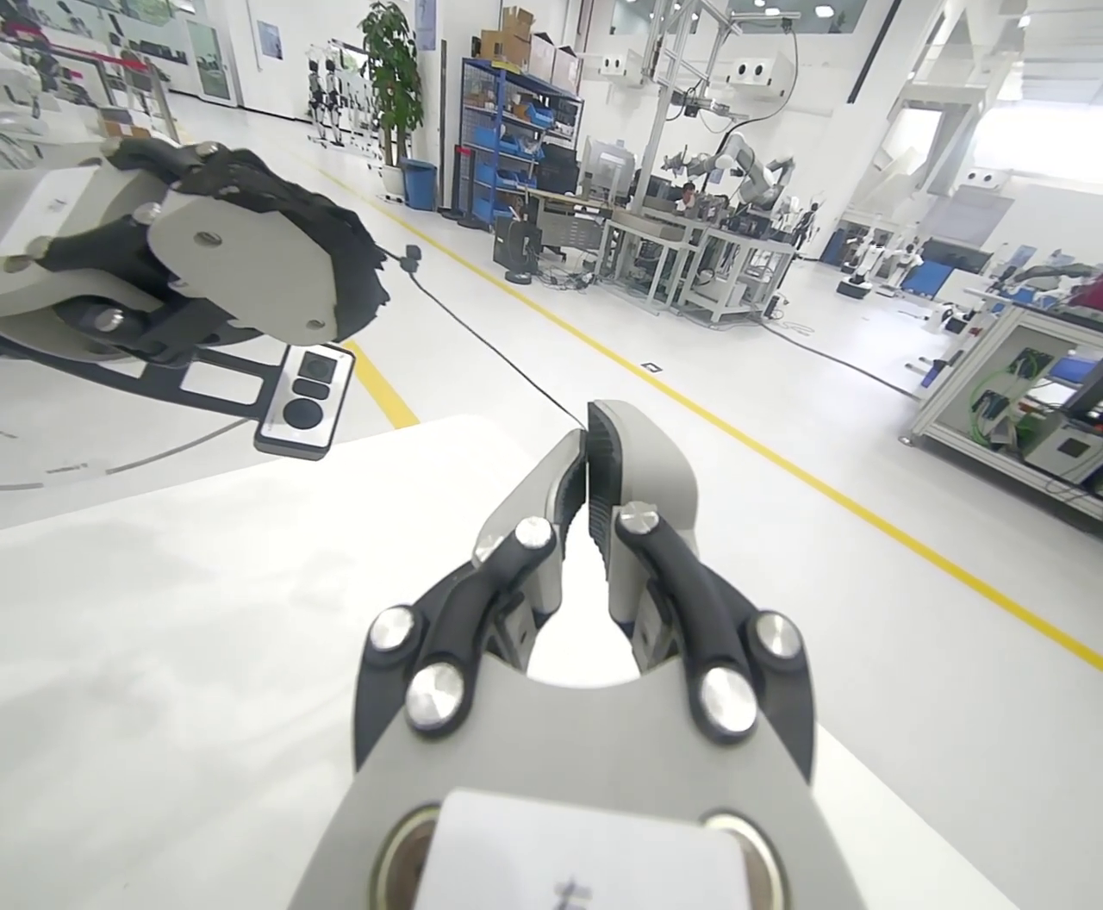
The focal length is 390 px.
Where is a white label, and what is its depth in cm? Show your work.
Position in the image: (500, 851)
Endpoints: (430, 850), (739, 850)
Size in the image = 739 - 430 = 309 px
Real size ≈ 3.4 cm
Distance = focal length * real size / size in the image = 390 * 3.4 / 309 = 4.3 cm
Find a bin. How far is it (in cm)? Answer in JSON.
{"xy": [419, 175], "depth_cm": 442.6}
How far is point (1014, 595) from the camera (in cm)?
153.5
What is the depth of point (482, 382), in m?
2.010
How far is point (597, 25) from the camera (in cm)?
523.3
